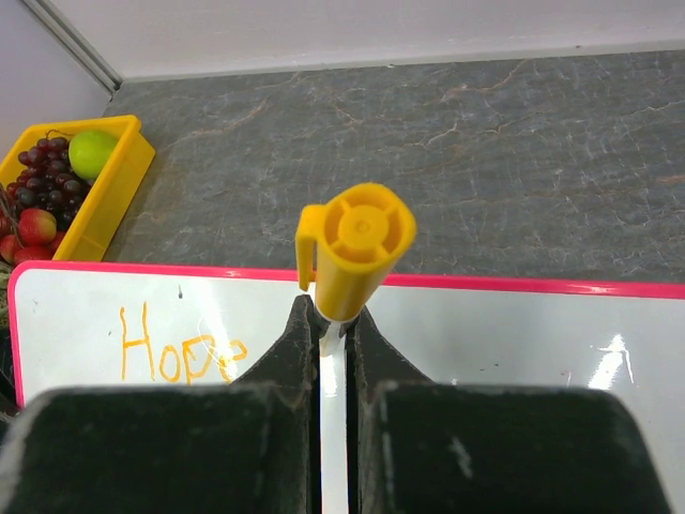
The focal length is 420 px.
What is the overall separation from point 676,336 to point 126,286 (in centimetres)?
27.6

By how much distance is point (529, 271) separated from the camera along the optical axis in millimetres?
369

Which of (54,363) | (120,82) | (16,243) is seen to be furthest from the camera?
(120,82)

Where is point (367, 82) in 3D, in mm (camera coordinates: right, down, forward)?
(35, -230, 547)

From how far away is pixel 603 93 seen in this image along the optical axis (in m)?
0.428

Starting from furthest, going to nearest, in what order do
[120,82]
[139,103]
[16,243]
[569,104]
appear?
[120,82] → [139,103] → [16,243] → [569,104]

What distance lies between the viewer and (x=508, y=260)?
379 mm

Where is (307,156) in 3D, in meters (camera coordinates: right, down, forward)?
(-0.041, -0.125, 0.519)

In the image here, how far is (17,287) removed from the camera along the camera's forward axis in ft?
0.911

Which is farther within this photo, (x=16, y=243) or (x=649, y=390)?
(x=16, y=243)

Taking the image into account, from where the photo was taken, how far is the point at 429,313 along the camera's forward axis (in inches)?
7.62

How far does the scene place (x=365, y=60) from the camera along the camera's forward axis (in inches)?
22.43

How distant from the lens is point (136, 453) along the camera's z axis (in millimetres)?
29

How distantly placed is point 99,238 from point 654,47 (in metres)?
0.680

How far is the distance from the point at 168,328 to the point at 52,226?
0.391 meters

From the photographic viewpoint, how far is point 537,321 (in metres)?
0.179

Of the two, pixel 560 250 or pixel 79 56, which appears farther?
pixel 79 56

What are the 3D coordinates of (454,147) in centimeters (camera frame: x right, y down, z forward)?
(12.4, -12.1, 45.6)

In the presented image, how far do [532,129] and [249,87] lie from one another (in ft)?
1.330

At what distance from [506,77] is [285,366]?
497 millimetres

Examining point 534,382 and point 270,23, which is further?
point 270,23

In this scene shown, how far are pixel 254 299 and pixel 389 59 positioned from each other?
17.85 inches

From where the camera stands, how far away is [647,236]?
0.350 metres
